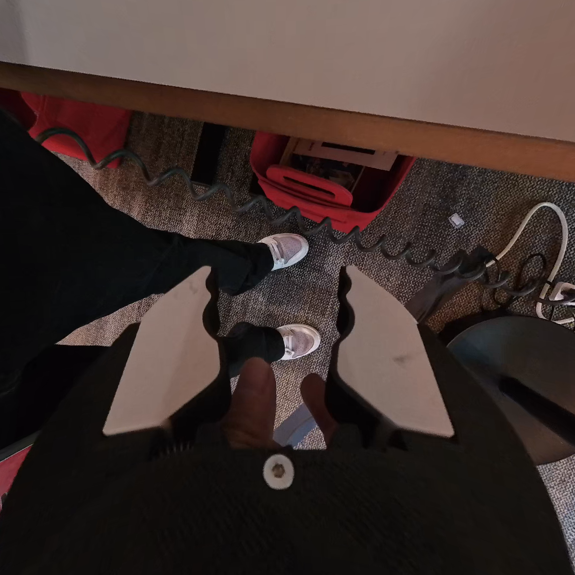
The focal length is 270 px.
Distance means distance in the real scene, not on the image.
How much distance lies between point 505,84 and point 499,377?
30.95 inches

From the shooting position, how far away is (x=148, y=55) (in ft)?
0.429

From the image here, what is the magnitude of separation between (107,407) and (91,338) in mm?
1170

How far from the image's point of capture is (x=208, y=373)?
0.239ft

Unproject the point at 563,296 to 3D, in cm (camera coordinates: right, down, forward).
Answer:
(65.4, 2.2, 66.6)

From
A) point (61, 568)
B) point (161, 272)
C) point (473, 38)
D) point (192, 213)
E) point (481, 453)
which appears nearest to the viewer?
point (61, 568)

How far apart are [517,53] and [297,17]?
0.294ft

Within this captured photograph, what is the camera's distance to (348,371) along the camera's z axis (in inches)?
2.95

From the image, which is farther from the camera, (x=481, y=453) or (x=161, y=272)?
(x=161, y=272)

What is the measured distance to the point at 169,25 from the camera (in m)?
0.128

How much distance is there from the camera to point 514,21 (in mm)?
104

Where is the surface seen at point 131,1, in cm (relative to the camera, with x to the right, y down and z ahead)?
(-7.9, -14.3, 13.1)

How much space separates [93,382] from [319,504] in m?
0.062

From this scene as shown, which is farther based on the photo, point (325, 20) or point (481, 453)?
point (325, 20)

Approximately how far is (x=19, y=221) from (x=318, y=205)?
1.587ft

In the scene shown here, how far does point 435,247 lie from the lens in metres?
0.756

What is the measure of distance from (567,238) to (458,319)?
1.058 feet

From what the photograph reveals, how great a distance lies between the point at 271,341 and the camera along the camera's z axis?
0.715m

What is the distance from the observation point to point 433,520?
0.046m

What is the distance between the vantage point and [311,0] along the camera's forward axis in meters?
0.116

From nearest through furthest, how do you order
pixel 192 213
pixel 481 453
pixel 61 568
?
pixel 61 568 → pixel 481 453 → pixel 192 213

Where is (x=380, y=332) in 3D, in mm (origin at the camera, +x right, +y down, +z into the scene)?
(30, 15, 89)

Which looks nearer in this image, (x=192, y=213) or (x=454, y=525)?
(x=454, y=525)
